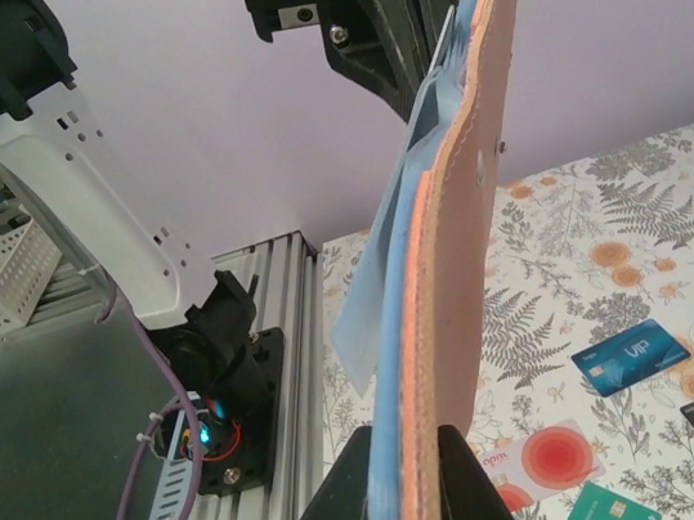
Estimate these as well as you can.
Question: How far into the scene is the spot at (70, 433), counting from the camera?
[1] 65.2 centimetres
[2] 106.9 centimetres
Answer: 1

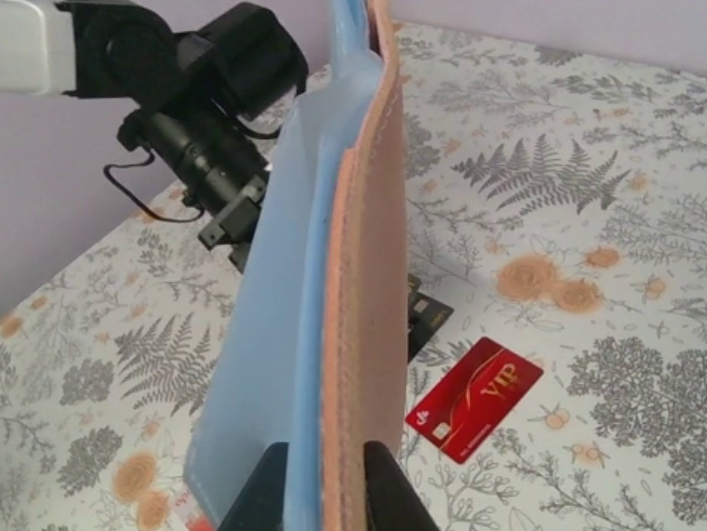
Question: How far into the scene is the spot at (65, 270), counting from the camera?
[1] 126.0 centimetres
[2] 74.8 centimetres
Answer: 2

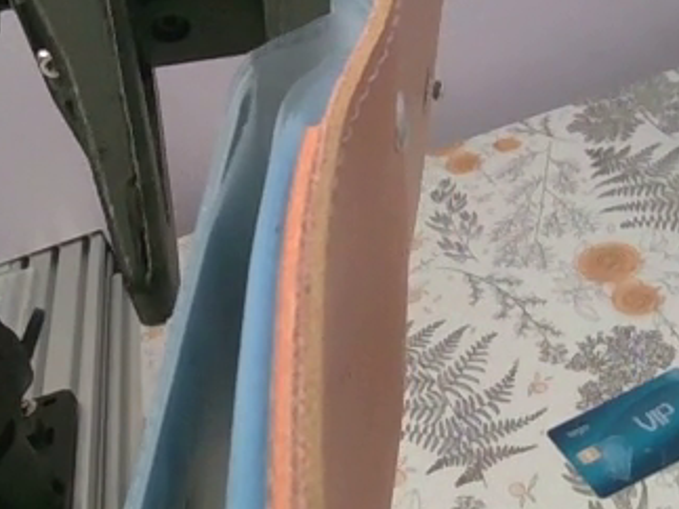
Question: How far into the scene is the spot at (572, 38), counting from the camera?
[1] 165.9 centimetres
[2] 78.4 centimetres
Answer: 2

